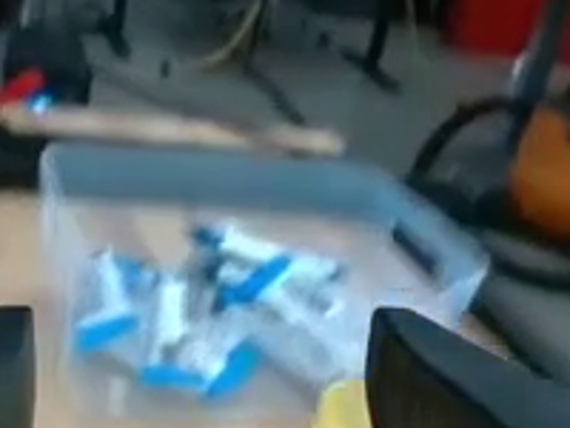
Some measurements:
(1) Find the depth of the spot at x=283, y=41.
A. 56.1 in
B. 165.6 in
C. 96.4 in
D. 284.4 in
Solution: B
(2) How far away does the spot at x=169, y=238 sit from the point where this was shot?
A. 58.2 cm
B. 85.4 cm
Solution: A
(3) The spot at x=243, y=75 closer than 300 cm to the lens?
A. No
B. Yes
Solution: A
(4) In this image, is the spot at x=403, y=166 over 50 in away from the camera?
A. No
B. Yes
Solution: B
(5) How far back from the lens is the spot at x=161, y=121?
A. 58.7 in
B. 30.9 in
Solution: B
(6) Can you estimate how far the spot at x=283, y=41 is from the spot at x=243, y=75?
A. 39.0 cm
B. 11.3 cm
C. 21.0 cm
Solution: A
